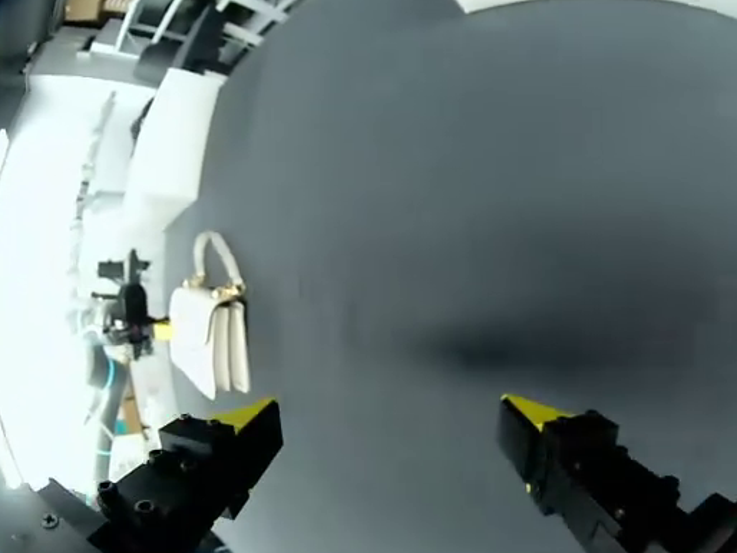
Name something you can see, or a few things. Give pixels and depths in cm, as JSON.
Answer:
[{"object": "handbag", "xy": [222, 335], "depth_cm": 35.7}]

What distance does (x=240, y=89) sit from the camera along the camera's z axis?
18.49 inches

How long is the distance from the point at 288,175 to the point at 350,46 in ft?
0.573

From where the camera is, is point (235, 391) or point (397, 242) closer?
point (397, 242)

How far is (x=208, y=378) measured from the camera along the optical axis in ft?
1.128

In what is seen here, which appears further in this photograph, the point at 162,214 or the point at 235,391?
the point at 162,214

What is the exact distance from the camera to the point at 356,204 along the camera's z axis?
0.860 ft

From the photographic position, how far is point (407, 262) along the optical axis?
227mm

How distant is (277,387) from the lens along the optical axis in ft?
1.091

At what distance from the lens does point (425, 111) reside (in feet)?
0.721

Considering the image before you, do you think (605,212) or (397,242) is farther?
(397,242)

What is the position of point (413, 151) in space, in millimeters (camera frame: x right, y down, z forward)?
(35, -100, 226)

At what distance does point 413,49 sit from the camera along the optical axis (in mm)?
227

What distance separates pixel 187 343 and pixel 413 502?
37.1cm

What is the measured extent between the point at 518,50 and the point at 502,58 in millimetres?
15

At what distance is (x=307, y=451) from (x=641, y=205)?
1.246ft

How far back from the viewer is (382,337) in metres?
0.239

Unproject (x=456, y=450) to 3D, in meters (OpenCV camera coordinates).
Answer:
(0.064, 0.130, 0.193)
